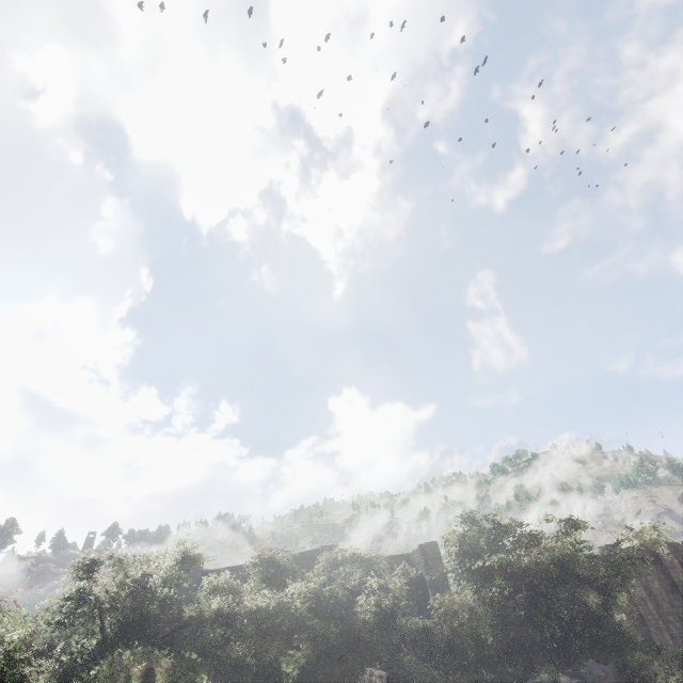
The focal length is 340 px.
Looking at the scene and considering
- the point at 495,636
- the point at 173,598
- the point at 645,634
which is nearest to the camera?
the point at 173,598

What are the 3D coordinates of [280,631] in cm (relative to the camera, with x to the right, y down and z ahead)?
(-224, 1059, 1248)

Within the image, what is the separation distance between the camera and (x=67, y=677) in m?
9.27

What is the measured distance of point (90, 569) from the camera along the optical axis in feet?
36.7

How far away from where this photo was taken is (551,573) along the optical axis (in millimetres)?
15008

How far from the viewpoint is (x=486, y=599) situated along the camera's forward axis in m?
15.5

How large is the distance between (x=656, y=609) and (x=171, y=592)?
39.9 metres

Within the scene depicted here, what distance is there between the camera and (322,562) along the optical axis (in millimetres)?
18938

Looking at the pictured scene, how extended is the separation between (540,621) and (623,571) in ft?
15.1

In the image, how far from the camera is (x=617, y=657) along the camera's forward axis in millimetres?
14258

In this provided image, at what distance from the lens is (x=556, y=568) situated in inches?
630

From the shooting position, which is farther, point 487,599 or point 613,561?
point 613,561

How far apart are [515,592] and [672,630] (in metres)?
25.7

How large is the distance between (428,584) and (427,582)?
0.55 ft

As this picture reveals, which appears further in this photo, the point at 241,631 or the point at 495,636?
the point at 495,636

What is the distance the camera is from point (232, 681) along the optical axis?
42.8 feet

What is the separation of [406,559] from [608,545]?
19117 mm

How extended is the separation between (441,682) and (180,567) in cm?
1227

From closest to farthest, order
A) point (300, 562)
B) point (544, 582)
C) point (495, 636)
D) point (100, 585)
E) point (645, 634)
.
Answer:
point (100, 585)
point (544, 582)
point (495, 636)
point (300, 562)
point (645, 634)

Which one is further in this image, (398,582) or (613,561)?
(613,561)

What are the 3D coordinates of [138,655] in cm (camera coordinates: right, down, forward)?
(-552, 853, 927)

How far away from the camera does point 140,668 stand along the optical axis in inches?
336

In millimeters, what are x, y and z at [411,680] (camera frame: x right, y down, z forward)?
(3072, 14891, 15008)
